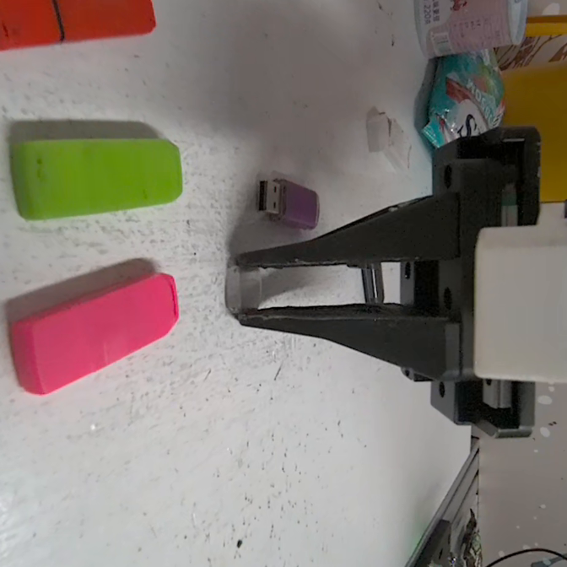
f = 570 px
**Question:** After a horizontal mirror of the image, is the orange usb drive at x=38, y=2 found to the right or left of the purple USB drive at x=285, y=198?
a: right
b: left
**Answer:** a: right

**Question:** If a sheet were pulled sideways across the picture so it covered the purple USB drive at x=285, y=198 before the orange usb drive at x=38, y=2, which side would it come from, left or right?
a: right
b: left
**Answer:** a: right

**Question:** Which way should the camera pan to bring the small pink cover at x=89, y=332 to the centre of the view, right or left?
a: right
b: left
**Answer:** b: left

